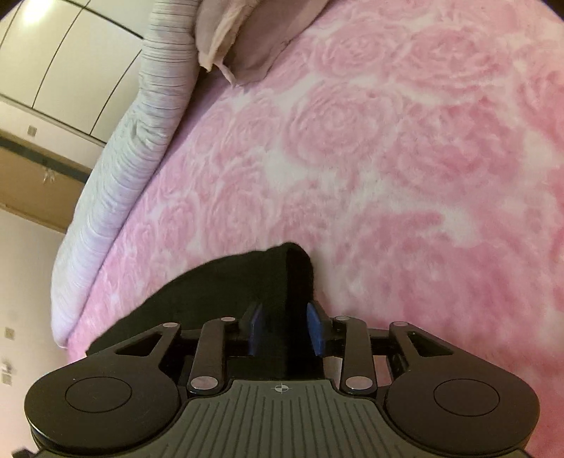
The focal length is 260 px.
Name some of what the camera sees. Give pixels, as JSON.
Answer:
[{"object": "duvet", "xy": [116, 197]}]

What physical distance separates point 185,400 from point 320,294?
0.350ft

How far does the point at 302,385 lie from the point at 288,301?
0.080 m

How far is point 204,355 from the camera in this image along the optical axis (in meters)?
0.071

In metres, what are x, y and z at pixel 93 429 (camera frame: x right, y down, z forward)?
(-0.038, 0.038, 0.034)

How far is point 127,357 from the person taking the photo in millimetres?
61

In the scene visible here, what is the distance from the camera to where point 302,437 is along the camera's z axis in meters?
0.040

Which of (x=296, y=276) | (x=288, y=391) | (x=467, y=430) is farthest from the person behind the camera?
(x=296, y=276)

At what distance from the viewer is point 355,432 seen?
4.0cm

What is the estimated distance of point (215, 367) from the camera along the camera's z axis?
0.064m

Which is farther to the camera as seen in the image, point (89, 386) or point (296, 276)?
point (296, 276)

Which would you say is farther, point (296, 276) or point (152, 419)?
point (296, 276)

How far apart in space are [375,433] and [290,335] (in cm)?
9.4

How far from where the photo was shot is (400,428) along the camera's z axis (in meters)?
0.040

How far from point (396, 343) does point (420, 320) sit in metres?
0.051

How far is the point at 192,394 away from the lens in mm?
54

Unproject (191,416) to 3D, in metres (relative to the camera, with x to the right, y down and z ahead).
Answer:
(-0.018, 0.035, 0.044)

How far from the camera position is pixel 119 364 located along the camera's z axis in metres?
0.057
